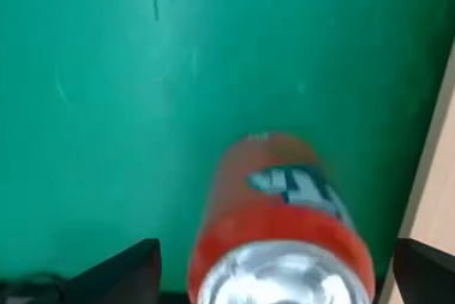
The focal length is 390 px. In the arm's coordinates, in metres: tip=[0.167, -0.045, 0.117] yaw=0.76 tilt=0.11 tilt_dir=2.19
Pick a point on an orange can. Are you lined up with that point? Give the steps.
Orange can: pixel (277, 268)
Where the gripper would land: (278, 257)
Gap right in the image ≈ -0.002 m
Gap up in the image ≈ 0.005 m, after correcting for the viewing angle (in raw pixels, the point is below the landing spot)
Image right, in the arm's axes = (cos(yaw), sin(yaw)) = (cos(0.76), sin(0.76)) = (0.725, 0.689)
Image up, in the arm's axes = (-sin(yaw), cos(yaw)) = (-0.689, 0.725)
Move = gap right * image right + gap up * image up = -0.002 * (0.725, 0.689) + 0.005 * (-0.689, 0.725) = (-0.005, 0.002) m
Target = tip + move = (0.167, -0.045) + (-0.005, 0.002) = (0.162, -0.043) m
Distance to move = sqrt((-0.005)^2 + 0.002^2) = 0.005 m
Lined up (within 0.02 m)? 0.005 < 0.02, so yes
